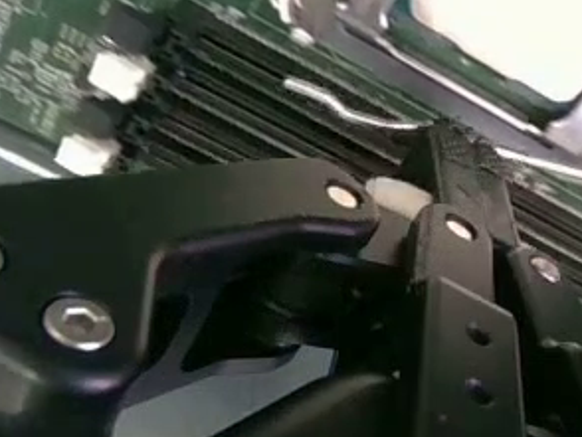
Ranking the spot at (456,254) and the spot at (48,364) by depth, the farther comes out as the spot at (456,254).
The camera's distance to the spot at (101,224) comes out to 0.086 m.
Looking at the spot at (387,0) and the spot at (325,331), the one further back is the spot at (387,0).
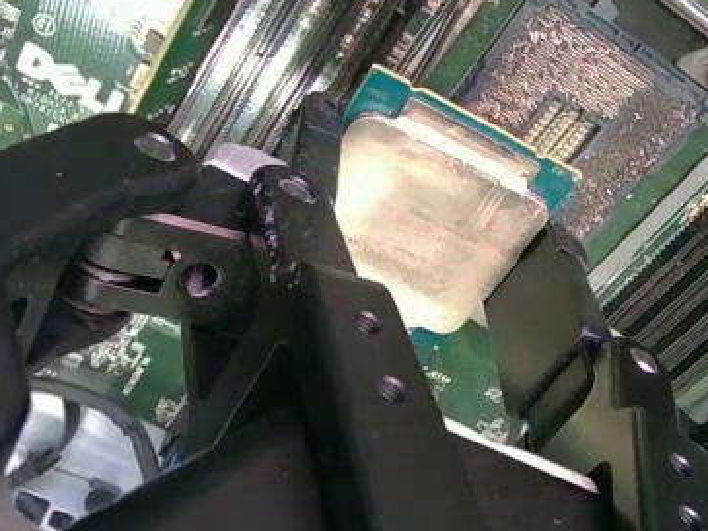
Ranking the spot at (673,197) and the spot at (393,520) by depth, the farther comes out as the spot at (673,197).
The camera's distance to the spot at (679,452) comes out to 0.096 m.
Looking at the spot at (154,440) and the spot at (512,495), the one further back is the spot at (154,440).
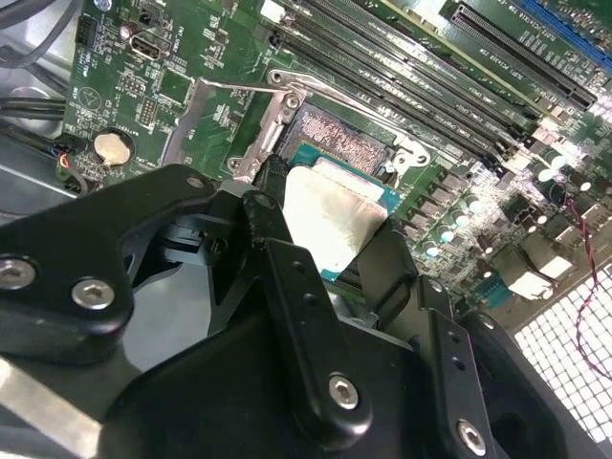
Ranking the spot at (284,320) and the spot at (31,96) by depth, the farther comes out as the spot at (31,96).
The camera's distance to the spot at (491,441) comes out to 0.068 m.
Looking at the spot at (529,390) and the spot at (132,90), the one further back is the spot at (132,90).
